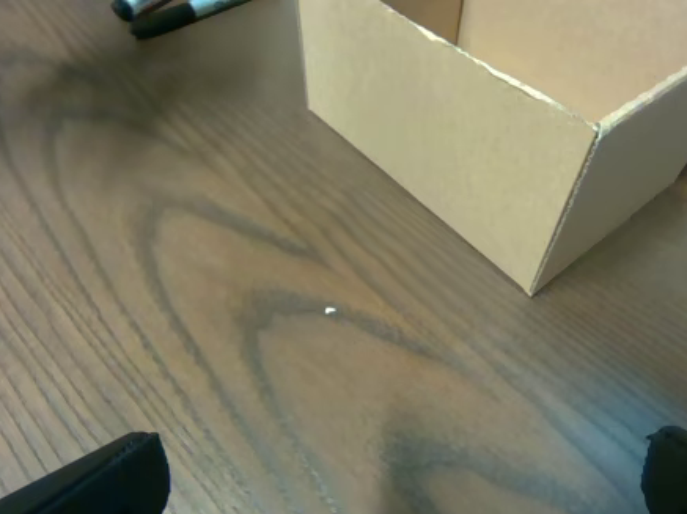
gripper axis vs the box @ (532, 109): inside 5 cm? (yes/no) No.
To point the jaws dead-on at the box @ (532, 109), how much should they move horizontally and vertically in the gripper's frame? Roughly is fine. Right by 2 in, up by 2 in.
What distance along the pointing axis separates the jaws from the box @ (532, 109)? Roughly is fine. 5 in.
